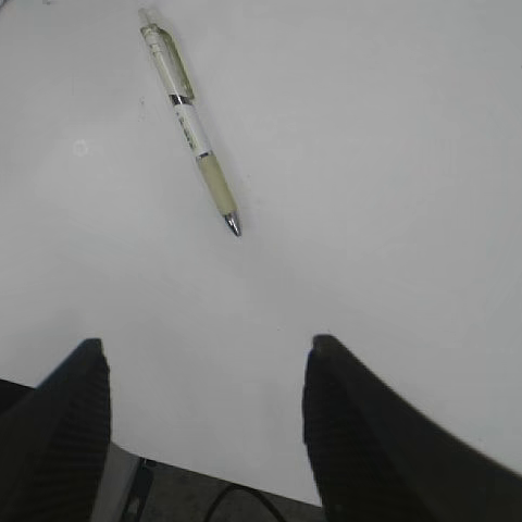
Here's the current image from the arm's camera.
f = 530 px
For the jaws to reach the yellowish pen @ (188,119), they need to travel 0.5 cm left, 0.6 cm up and 22.8 cm forward.
